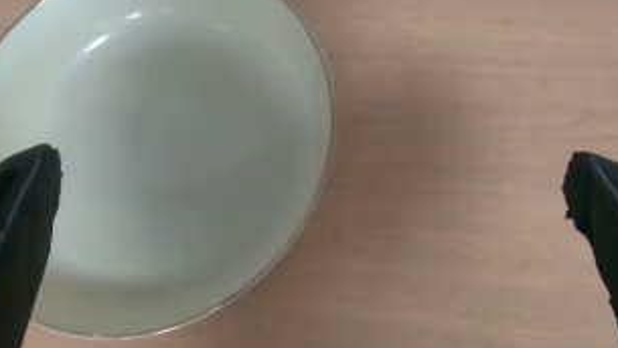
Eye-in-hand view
Tell me the distance between the camera and the spot at pixel (438, 156).
Answer:
It's about 249 mm away.
I need the actual distance from the spot at pixel (475, 17) to the spot at pixel (11, 136), not the on-screen one.
Answer:
approx 192 mm
Kindly provide the distance between the spot at pixel (302, 152) and the spot at pixel (232, 330).
Answer:
Straight line: 72 mm.
At what distance from the camera does the spot at pixel (475, 17) appear?
Answer:
It's roughly 265 mm from the lens.
Could you estimate how far the spot at pixel (11, 136) is from the camera?
Answer:
Approximately 263 mm.
